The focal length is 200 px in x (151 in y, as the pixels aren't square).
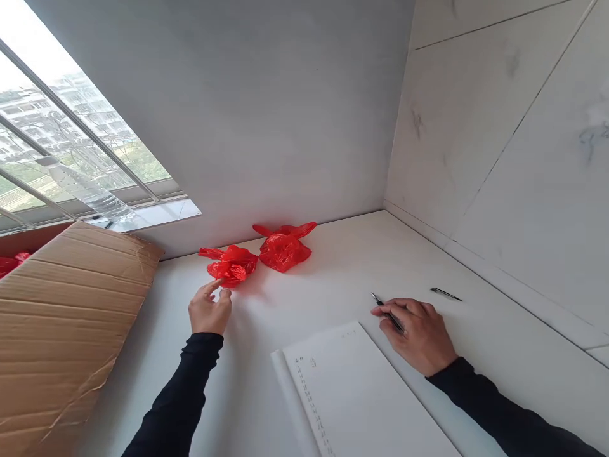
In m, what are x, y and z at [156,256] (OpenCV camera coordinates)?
(-0.395, 0.099, 0.512)

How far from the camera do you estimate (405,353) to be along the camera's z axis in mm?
293

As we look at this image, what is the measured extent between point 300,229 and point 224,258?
20.5cm

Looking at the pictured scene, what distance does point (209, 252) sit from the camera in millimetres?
525

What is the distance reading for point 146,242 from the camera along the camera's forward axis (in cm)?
50.3

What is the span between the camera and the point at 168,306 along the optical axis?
494 mm

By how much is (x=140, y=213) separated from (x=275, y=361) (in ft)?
2.076

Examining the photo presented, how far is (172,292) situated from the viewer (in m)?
0.538

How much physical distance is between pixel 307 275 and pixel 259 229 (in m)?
0.238

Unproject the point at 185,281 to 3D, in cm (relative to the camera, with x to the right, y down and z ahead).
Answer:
(-36.3, 21.4, 58.9)

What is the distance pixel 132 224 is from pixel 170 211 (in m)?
0.111

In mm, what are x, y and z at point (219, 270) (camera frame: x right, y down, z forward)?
(-188, 122, 431)

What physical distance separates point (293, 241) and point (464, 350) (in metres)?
0.356

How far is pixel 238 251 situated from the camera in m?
0.492

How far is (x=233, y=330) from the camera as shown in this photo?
382 millimetres

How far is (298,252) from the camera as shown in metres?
0.463

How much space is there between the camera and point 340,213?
0.628 meters
